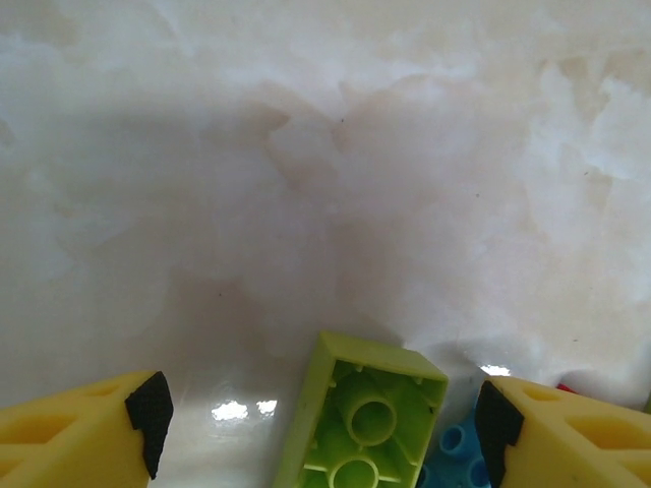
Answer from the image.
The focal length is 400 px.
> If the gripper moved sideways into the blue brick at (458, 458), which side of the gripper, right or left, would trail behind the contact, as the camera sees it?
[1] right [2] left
2
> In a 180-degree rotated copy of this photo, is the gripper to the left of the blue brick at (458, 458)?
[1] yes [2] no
2
